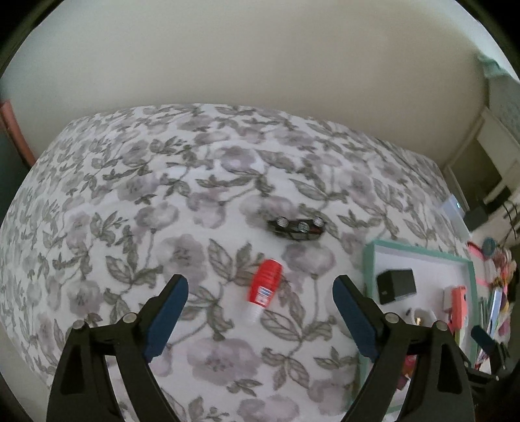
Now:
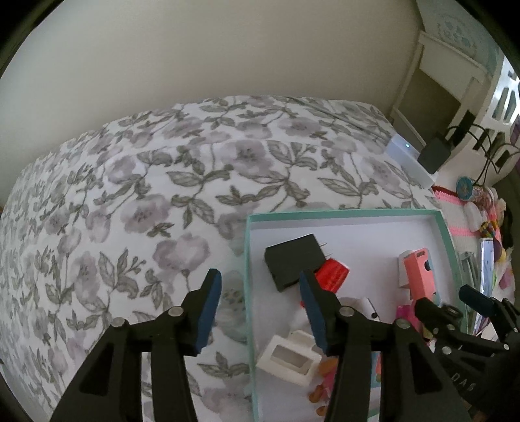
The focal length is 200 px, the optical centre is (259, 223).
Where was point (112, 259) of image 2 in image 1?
[229, 250]
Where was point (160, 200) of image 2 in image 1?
[287, 204]
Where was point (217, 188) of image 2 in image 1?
[338, 208]
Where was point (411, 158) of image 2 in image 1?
[459, 216]
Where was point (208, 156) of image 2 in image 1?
[329, 177]
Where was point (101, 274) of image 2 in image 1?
[211, 262]
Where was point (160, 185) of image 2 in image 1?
[284, 189]
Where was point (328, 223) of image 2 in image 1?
[411, 255]
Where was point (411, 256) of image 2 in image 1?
[457, 288]
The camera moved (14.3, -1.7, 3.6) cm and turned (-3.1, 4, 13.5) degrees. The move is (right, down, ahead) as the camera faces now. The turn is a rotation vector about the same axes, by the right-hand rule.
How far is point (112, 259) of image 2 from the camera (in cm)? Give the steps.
Same point in image 1: (229, 250)
Lens distortion: too large to triangulate
Depth by eye ≈ 20.4 cm
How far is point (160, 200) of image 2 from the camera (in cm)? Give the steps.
Same point in image 1: (287, 204)
Lens distortion: too large to triangulate
Depth by eye ≈ 24.4 cm
